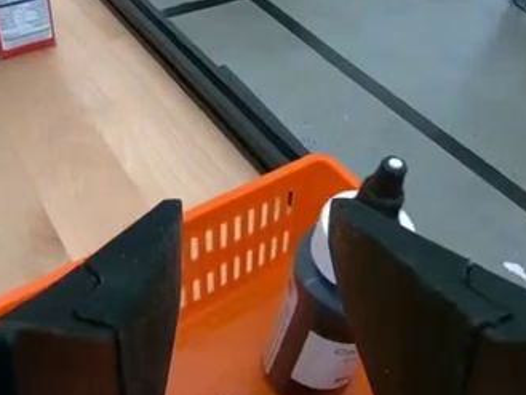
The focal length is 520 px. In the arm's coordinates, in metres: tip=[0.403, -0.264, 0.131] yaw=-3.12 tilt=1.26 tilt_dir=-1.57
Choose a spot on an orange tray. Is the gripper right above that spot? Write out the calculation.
Orange tray: pixel (245, 226)
Spot straight below the gripper: below the picture
Gap right in the picture ≈ 0.012 m
Gap up in the picture ≈ 0.071 m
Picture right, in the arm's axes = (cos(yaw), sin(yaw)) = (cos(-3.12), sin(-3.12)) = (-1.000, -0.022)
Picture up, in the arm's axes = (-sin(yaw), cos(yaw)) = (0.022, -1.000)
Move = gap right × picture right + gap up × picture up = 0.012 × (-1.000, -0.022) + 0.071 × (0.022, -1.000) = (-0.010, -0.071) m
Goal = tip + move = (0.403, -0.264) + (-0.010, -0.071) = (0.393, -0.335) m
Length of the move = √((-0.010)² + (-0.071)²) = 0.072 m
Lined up (within 0.02 m)? 0.072 ≥ 0.02, so no
